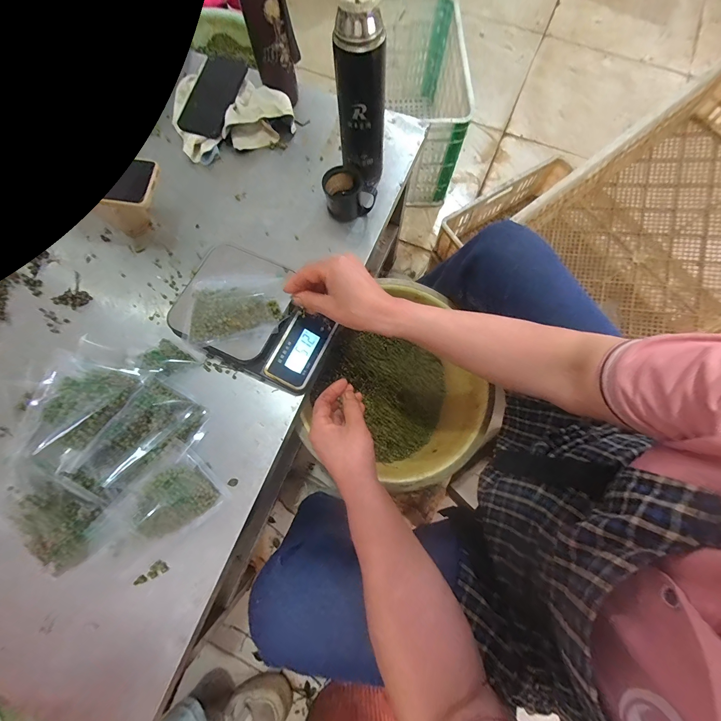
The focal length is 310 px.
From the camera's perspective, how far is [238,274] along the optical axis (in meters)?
0.44

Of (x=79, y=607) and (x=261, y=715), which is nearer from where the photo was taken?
(x=79, y=607)

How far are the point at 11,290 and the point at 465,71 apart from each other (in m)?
1.18

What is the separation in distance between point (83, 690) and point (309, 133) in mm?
871

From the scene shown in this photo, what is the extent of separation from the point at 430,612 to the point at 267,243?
21.03 inches

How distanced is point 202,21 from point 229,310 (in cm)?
113.5

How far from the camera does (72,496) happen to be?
1.218 feet

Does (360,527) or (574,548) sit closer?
(574,548)

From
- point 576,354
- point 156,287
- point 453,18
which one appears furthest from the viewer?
point 453,18

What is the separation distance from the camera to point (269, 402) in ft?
1.44

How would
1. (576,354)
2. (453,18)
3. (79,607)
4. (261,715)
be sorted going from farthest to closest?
(453,18), (261,715), (79,607), (576,354)

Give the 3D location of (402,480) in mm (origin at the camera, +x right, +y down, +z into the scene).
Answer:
(70, 198, 516)

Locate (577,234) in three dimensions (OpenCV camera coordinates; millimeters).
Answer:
(563, -329, 810)

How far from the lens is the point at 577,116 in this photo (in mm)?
1266

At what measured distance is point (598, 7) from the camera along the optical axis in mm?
1503

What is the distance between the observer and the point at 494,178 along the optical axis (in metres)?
1.16

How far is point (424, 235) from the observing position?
1091 millimetres

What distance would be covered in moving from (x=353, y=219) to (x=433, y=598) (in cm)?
52.8

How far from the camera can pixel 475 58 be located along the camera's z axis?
1.27 meters

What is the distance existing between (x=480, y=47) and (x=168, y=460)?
6.252 ft

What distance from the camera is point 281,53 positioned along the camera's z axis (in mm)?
524

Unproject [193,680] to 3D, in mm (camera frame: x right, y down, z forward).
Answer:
(-368, 706, 687)

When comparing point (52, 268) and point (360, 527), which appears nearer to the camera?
point (360, 527)
